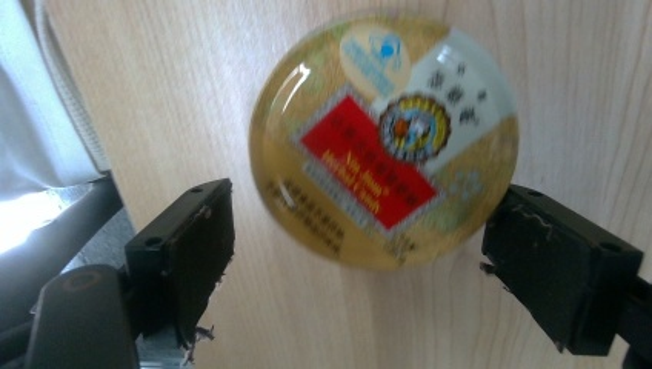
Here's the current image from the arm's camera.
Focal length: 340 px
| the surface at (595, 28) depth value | 9.2 centimeters |
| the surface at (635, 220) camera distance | 11.3 centimeters |
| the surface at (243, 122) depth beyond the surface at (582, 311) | 4.8 centimeters |
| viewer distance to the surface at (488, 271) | 12.5 centimeters |
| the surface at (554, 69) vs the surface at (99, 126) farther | the surface at (99, 126) |
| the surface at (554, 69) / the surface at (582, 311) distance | 6.9 centimeters |
